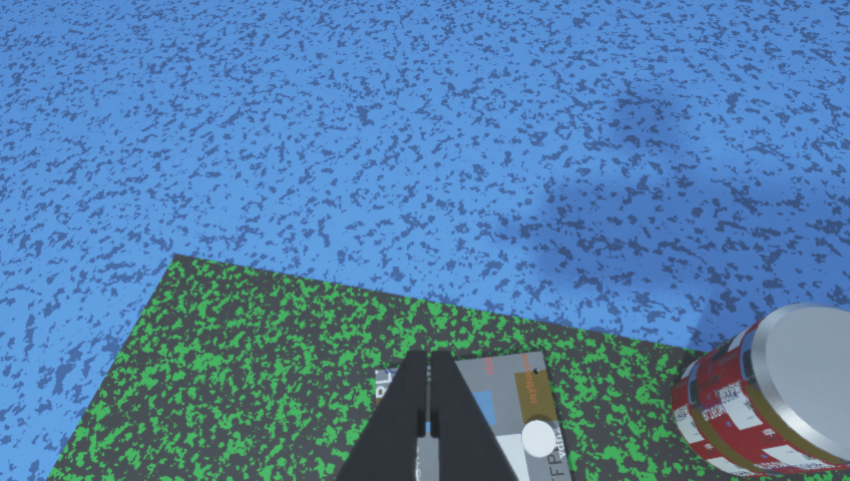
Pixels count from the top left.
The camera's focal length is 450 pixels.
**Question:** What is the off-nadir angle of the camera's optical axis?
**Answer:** Approx. 31 deg

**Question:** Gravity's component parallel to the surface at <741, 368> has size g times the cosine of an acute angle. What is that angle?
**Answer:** Approx. 0 deg

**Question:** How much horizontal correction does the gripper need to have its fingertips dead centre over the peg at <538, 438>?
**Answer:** Approx. 56 millimetres

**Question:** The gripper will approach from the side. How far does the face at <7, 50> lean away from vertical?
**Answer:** Approx. 90 deg

